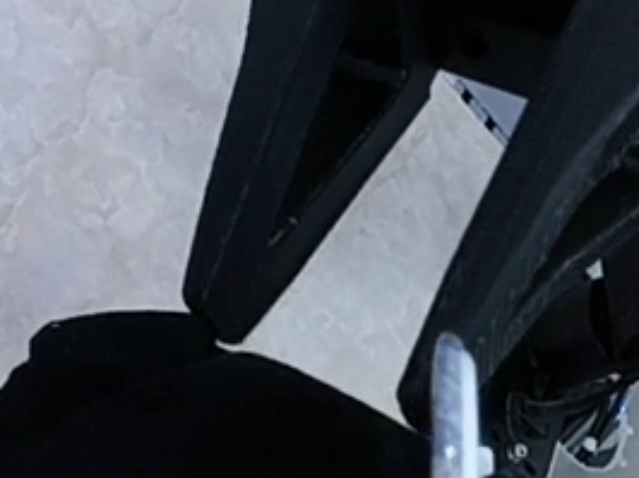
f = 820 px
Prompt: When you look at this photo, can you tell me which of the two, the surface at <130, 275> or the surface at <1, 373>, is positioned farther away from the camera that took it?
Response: surface at <130, 275>

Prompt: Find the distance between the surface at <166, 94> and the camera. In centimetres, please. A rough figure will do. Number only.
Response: 43

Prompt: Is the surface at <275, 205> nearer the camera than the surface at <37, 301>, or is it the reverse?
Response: surface at <275, 205>

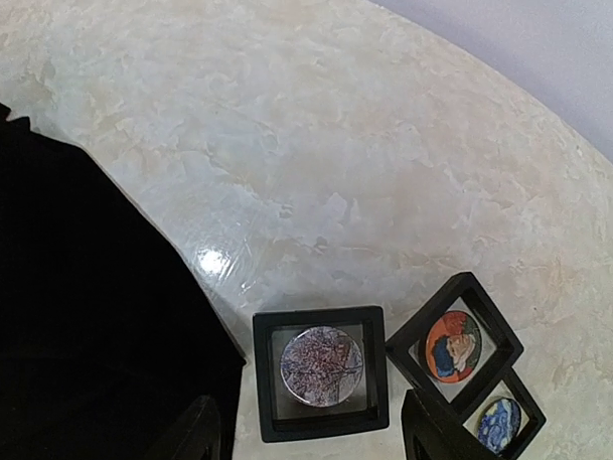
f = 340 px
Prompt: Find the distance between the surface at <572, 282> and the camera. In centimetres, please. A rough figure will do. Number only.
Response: 22

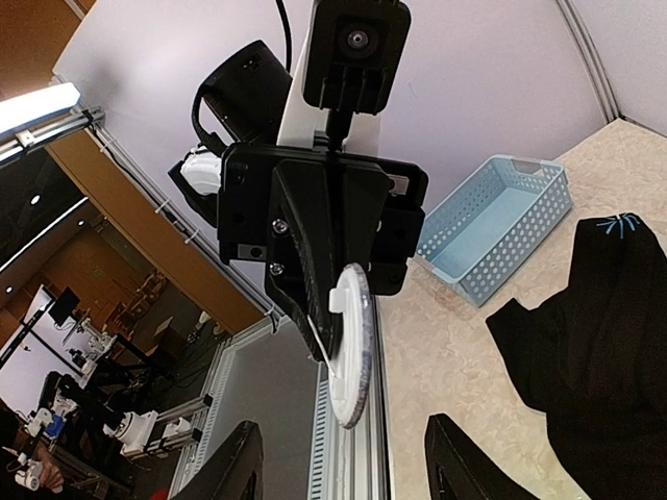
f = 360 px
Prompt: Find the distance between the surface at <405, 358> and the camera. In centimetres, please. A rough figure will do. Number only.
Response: 57

